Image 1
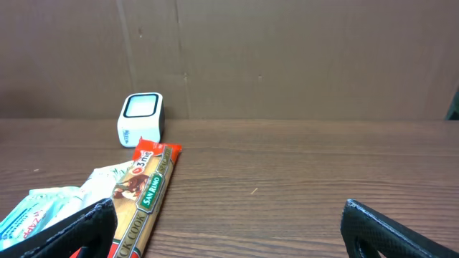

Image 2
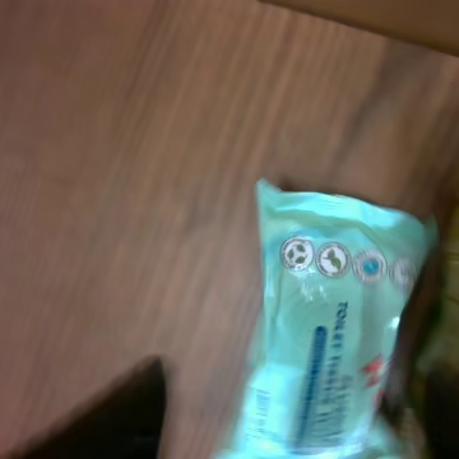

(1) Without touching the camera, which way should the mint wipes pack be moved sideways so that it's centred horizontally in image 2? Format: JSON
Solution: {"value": "left"}
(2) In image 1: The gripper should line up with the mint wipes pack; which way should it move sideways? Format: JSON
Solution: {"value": "left"}
